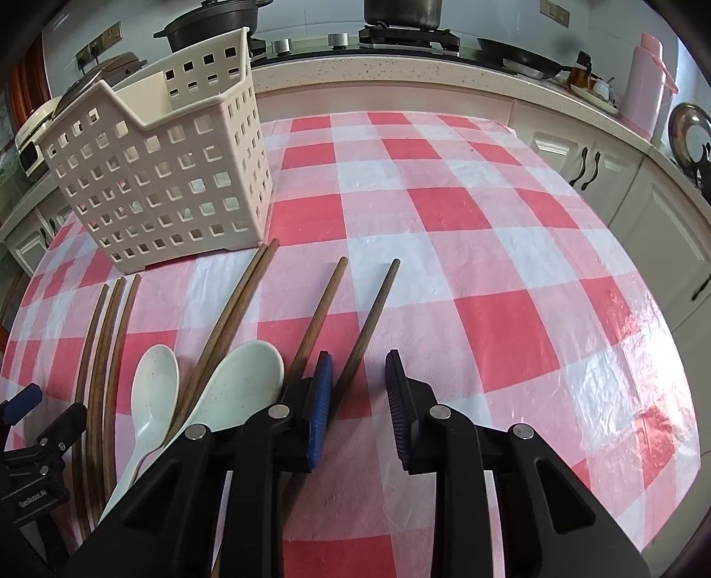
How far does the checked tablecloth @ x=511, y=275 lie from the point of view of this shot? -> 164 mm
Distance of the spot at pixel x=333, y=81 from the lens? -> 312 mm
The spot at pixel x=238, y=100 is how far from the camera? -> 120 mm
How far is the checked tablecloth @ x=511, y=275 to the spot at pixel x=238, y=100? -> 205 mm
